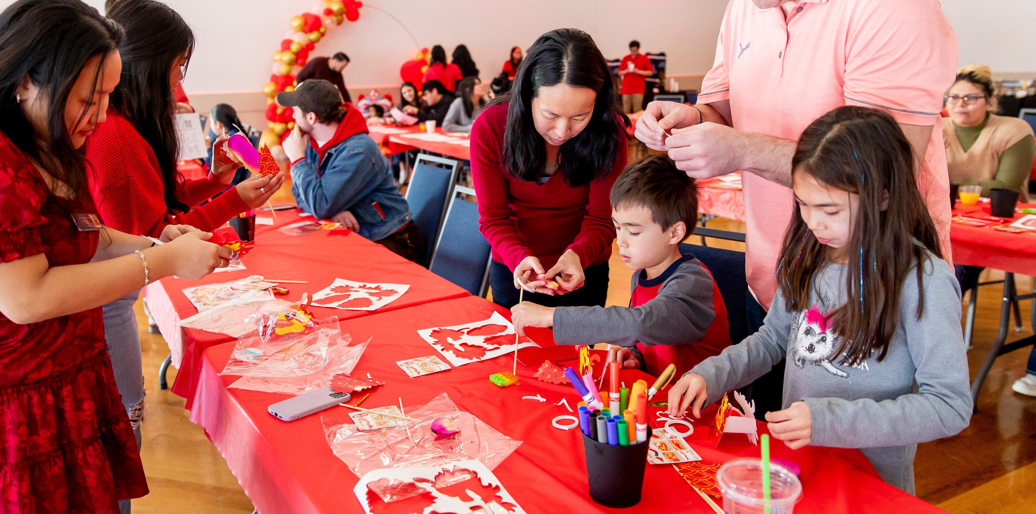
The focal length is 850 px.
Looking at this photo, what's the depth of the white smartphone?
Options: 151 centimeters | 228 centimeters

151 centimeters

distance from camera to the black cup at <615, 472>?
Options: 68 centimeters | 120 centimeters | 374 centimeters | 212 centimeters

120 centimeters

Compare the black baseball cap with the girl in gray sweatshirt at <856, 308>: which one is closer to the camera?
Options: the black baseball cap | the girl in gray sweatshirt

the girl in gray sweatshirt

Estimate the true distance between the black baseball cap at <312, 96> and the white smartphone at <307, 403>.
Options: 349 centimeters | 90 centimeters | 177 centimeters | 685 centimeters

177 centimeters

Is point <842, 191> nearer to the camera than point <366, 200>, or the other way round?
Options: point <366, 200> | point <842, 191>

point <842, 191>

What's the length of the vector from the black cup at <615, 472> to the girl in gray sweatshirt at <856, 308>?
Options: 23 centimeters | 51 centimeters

51 centimeters

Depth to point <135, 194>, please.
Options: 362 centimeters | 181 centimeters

181 centimeters

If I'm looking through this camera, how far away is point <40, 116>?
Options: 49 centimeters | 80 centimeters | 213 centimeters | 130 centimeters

130 centimeters

